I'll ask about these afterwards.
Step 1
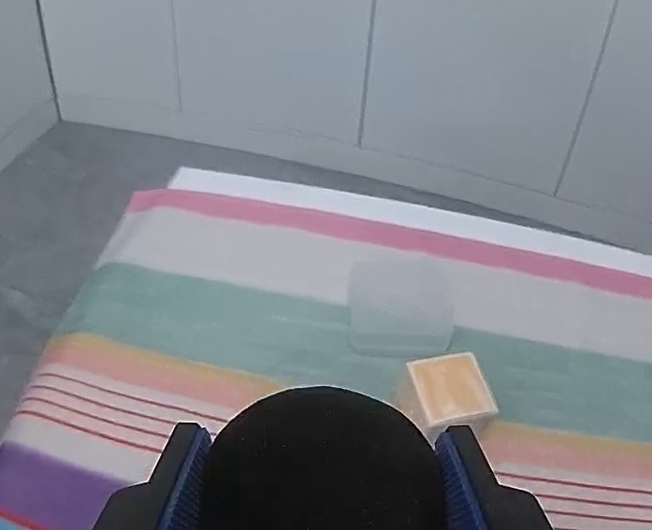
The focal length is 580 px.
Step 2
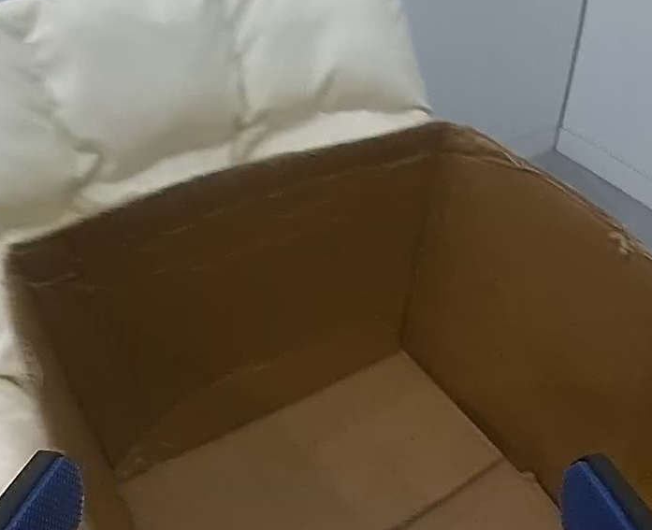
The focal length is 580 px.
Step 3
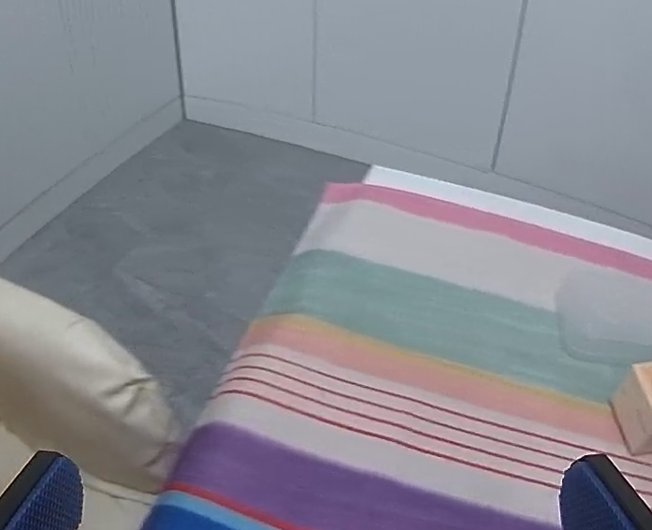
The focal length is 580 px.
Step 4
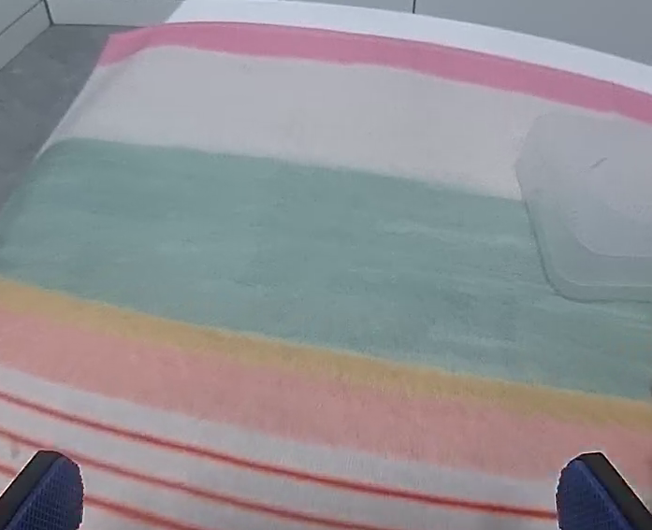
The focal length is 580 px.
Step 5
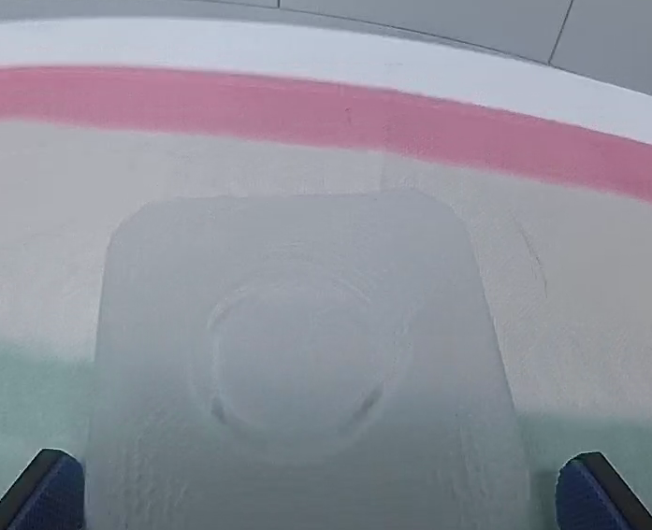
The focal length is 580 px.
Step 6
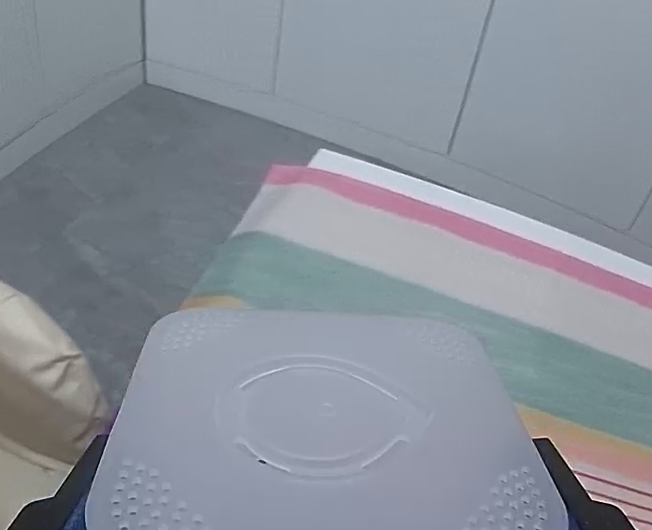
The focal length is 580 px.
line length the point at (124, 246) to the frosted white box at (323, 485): 43.3 in
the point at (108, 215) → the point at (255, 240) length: 30.9 in
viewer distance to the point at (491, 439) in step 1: 15.3 in
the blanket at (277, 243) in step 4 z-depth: 8.4 in
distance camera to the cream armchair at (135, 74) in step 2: 16.7 in
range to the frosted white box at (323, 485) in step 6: 3.6 in
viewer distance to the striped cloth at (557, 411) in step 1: 16.0 in
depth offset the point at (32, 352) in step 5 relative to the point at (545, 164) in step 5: -2.0 in
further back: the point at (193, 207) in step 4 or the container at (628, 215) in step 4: The point at (193, 207) in step 4
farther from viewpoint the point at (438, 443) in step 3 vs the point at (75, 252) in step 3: The point at (75, 252) in step 3
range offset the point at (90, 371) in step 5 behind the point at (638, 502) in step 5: 1.5 in
